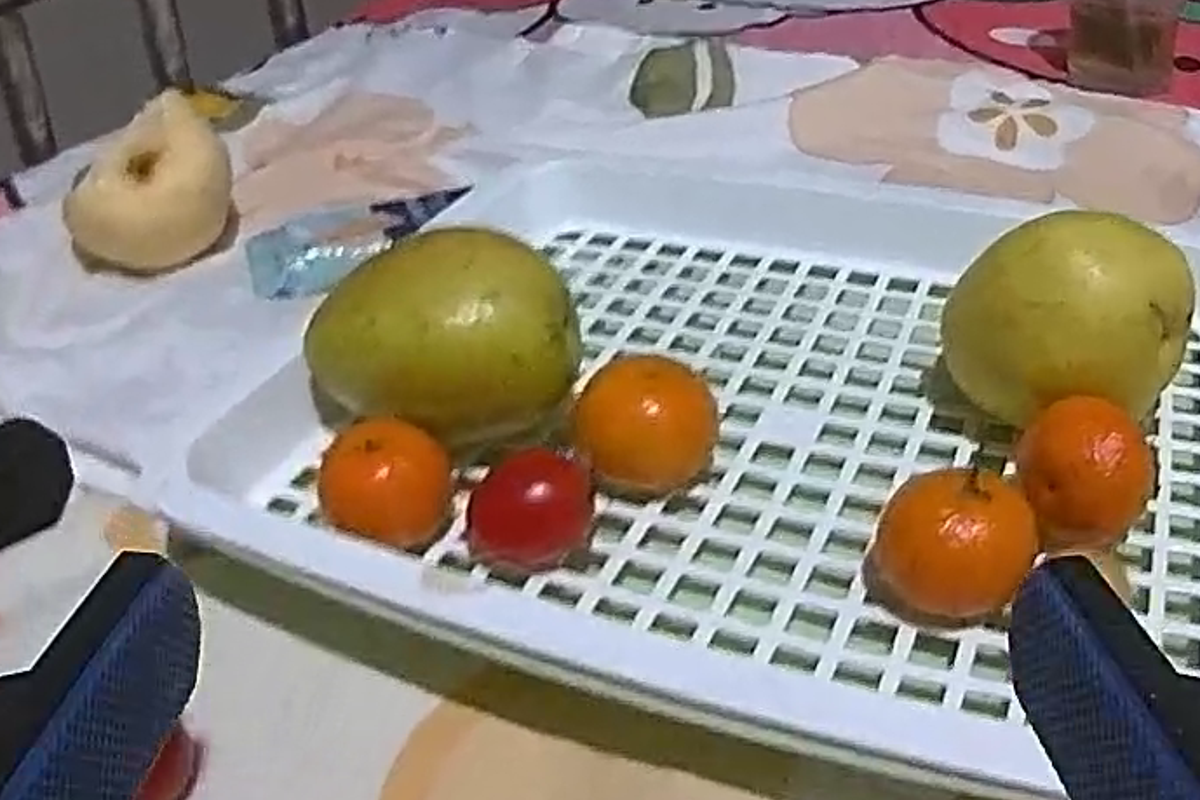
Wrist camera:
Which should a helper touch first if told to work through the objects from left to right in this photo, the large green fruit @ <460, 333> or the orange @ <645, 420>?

the large green fruit

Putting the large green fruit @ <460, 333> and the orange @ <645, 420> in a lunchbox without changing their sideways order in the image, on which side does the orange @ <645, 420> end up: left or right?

right

